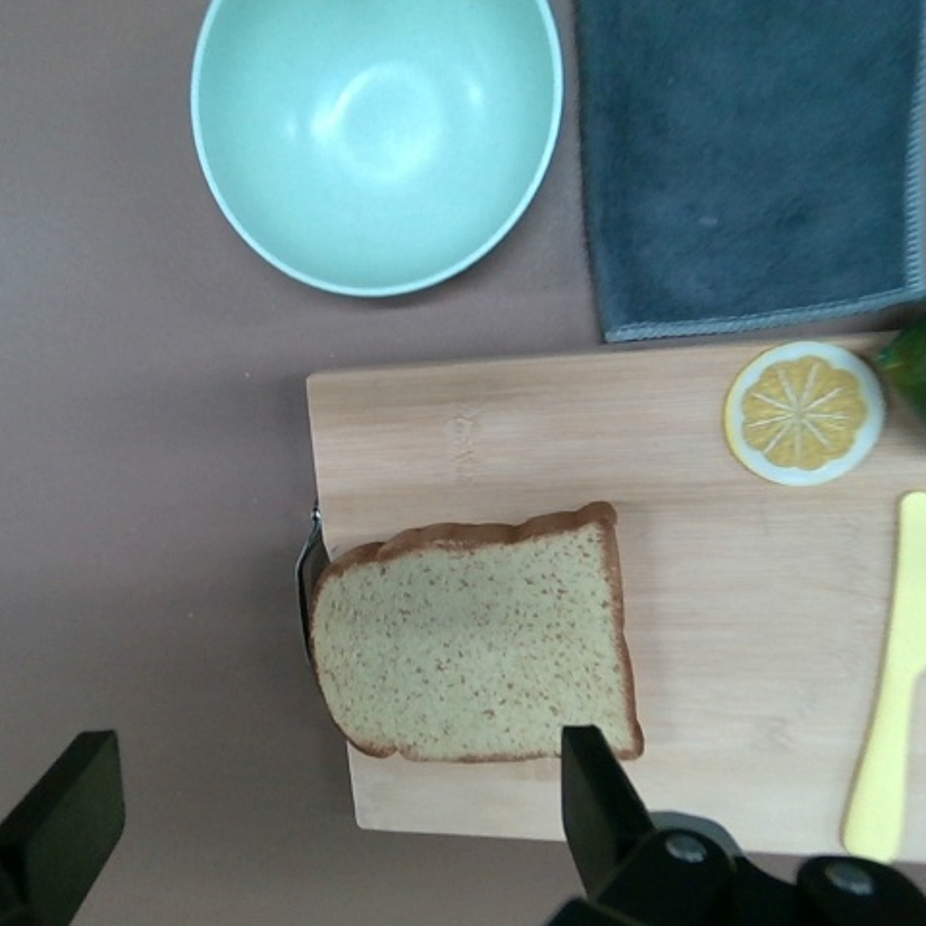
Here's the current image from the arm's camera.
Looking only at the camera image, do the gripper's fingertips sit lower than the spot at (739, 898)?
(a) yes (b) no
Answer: (b) no
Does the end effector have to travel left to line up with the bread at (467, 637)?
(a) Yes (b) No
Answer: (b) No
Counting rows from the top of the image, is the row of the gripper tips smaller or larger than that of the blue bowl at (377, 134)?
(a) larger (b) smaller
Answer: (a) larger
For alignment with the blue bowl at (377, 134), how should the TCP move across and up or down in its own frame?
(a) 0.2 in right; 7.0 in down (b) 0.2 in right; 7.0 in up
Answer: (b) 0.2 in right; 7.0 in up
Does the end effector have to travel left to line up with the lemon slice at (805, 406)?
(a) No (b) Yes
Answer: (a) No
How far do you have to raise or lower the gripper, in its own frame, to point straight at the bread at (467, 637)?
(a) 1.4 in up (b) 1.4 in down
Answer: (b) 1.4 in down
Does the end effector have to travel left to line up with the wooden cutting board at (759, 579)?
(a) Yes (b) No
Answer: (b) No
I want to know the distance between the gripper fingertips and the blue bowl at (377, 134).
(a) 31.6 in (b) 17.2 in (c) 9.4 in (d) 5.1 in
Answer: (c) 9.4 in
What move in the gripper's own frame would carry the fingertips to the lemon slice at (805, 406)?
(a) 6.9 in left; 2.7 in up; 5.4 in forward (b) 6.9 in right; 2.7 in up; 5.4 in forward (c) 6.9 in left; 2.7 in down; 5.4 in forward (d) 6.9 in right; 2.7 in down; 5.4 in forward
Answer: (b) 6.9 in right; 2.7 in up; 5.4 in forward
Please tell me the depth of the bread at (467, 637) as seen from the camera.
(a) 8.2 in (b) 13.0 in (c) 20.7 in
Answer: (b) 13.0 in
